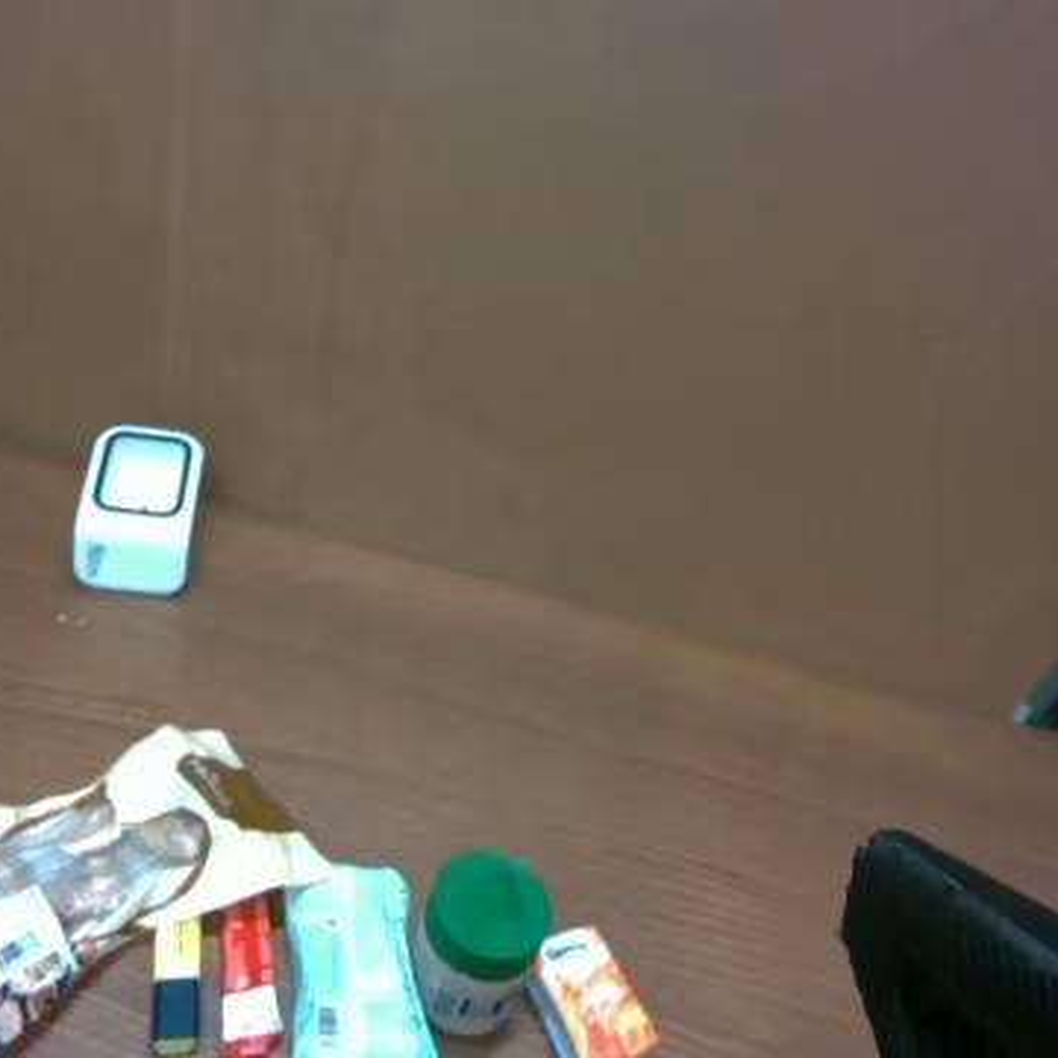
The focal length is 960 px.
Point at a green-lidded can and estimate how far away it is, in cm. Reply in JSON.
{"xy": [483, 927], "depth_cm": 49.6}
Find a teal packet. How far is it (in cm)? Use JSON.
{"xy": [348, 912], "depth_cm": 55.1}
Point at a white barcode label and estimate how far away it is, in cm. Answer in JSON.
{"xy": [13, 927], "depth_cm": 50.6}
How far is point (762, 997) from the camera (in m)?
0.581
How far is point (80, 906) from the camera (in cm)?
52.0
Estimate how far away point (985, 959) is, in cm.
7.3
